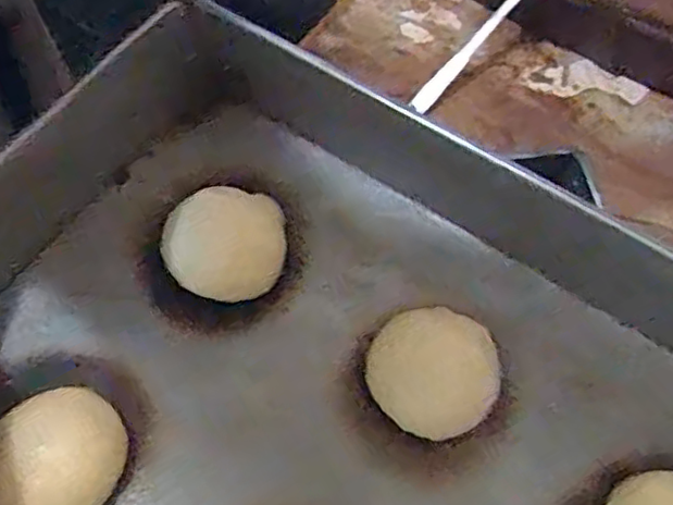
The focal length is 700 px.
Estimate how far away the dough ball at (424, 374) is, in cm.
31.7
